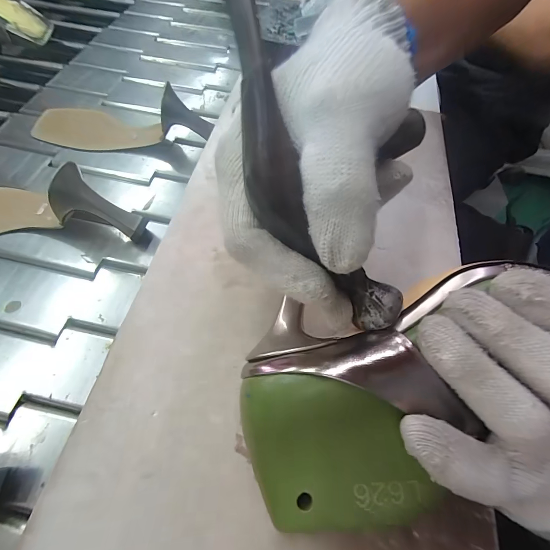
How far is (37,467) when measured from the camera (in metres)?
0.211

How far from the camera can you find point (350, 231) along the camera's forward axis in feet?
0.381

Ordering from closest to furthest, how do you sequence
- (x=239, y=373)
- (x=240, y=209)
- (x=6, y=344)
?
(x=240, y=209) < (x=239, y=373) < (x=6, y=344)

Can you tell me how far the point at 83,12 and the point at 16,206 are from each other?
19.73 inches

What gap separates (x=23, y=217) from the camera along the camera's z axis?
31.0 centimetres

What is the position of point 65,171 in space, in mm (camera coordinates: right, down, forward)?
(-179, -89, 255)

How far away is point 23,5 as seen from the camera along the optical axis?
1.528 ft

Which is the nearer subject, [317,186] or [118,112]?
[317,186]

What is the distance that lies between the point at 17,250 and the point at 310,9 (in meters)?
0.419

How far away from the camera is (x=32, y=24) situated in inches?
18.27

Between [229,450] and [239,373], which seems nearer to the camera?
[229,450]

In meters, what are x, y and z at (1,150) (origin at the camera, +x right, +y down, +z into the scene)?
(-0.333, -0.151, 0.363)

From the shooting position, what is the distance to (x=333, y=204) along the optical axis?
0.374ft

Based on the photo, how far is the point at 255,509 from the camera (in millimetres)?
161

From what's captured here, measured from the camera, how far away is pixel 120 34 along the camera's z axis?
52.4 centimetres

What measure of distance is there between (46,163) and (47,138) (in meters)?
0.039

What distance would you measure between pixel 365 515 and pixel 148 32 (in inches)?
28.36

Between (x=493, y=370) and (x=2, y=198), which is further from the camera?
(x=2, y=198)

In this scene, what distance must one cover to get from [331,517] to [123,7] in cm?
84.1

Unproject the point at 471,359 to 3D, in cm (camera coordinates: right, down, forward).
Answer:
(8.4, 3.6, 12.8)

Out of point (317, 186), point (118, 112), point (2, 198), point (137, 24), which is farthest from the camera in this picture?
point (137, 24)

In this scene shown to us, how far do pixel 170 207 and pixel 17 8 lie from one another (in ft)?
1.495

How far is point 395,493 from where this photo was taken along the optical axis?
14.2 centimetres
